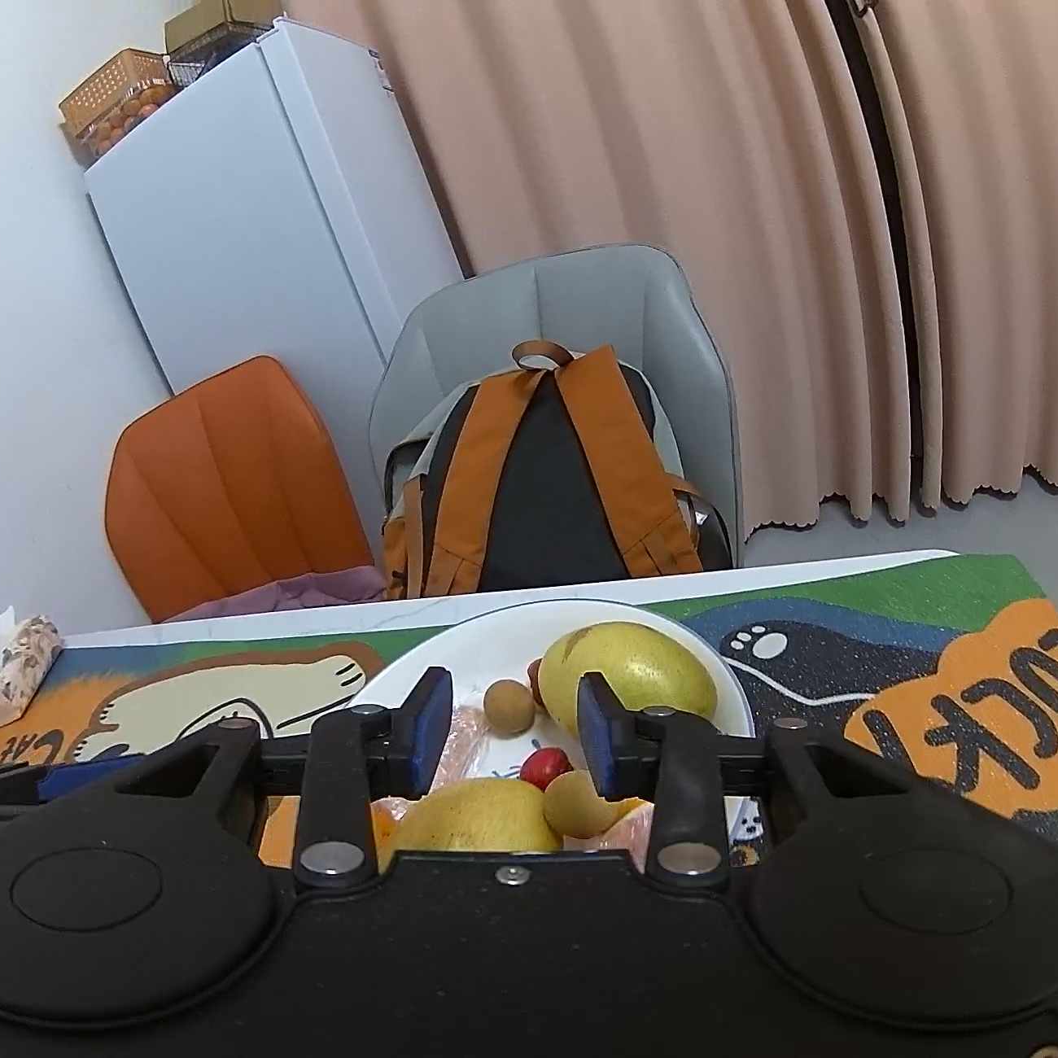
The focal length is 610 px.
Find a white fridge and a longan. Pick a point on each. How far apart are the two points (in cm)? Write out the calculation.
White fridge: pixel (250, 219), depth ≈ 85.1 cm
Longan: pixel (509, 708), depth ≈ 28.8 cm
Offset in the image plane ≈ 75.9 cm
Depth offset = 85.1 − 28.8 = 56.3 cm
Straight-line distance = √(offset in the image plane² + depth offset²) = √(75.9² + 56.3²) = 94.5 cm
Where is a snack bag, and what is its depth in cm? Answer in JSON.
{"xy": [10, 671], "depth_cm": 48.2}
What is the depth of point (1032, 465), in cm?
122.7
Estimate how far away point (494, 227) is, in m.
1.23
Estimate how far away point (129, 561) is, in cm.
93.5
